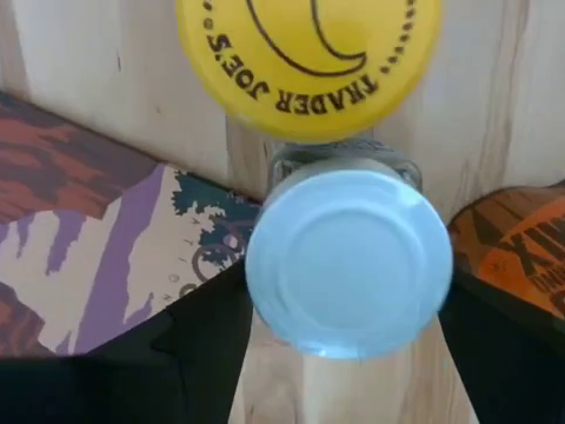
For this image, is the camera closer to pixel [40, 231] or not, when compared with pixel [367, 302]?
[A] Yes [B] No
[B] No
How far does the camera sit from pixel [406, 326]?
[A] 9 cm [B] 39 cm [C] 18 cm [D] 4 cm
[A] 9 cm
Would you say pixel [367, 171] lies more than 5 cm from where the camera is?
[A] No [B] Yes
[B] Yes
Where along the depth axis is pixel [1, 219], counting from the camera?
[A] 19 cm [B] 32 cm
[A] 19 cm
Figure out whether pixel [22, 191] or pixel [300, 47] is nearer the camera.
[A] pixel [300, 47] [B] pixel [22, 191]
[A] pixel [300, 47]
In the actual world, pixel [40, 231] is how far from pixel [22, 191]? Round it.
2 cm
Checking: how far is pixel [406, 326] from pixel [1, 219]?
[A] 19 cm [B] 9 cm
[A] 19 cm
